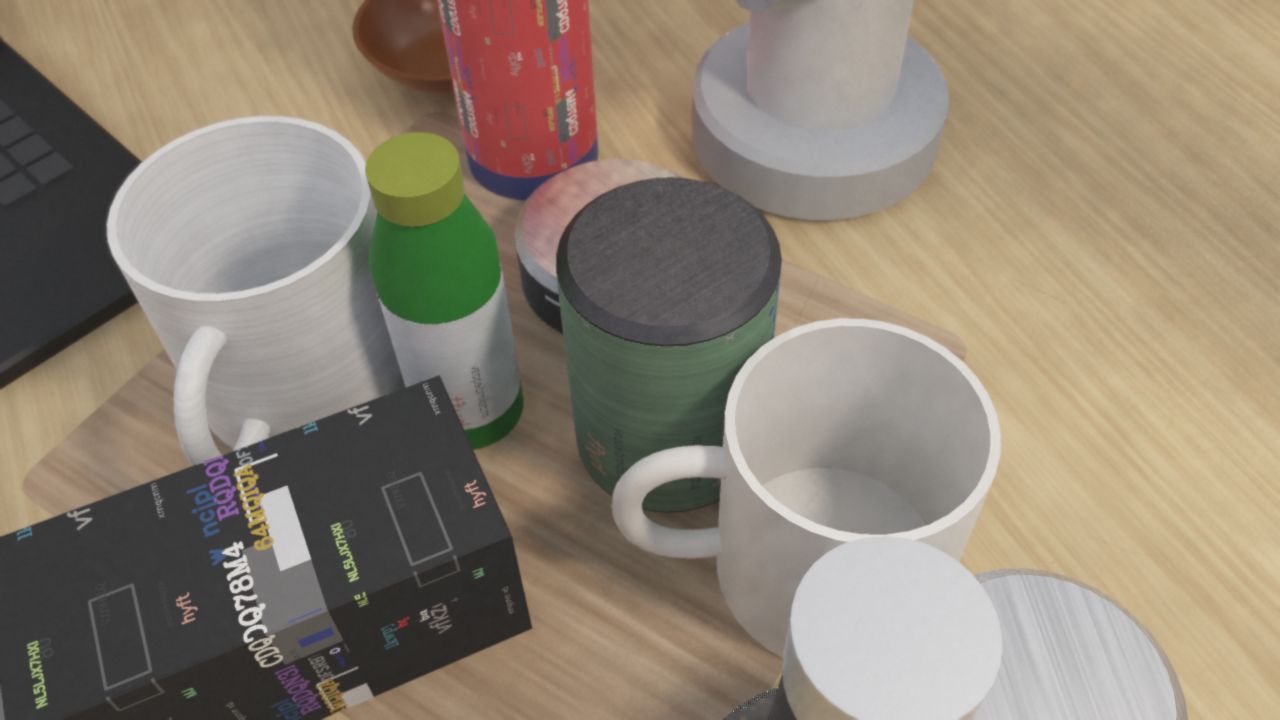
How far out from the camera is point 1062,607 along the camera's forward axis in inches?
11.28

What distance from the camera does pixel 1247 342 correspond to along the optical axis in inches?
19.25

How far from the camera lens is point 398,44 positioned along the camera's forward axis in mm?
611

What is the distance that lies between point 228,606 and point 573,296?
14.0 centimetres

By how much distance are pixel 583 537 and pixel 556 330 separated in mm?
98

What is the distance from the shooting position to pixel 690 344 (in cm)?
36.1

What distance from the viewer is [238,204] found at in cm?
46.7

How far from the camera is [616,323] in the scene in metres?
0.362

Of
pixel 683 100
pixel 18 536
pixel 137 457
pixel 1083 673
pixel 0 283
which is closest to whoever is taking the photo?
pixel 1083 673

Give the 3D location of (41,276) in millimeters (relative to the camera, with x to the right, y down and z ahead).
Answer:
(-262, -37, 511)

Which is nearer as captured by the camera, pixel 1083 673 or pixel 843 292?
pixel 1083 673

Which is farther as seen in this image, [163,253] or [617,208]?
[163,253]

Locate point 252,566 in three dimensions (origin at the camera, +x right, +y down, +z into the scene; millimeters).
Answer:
(-119, 63, 357)

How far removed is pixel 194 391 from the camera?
38.5cm

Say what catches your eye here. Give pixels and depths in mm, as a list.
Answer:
- bottle (442,283): 389 mm
- can (662,323): 360 mm

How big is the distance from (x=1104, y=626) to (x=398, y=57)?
459mm

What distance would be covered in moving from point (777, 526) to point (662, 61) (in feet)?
1.104

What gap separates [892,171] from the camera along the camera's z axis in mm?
518
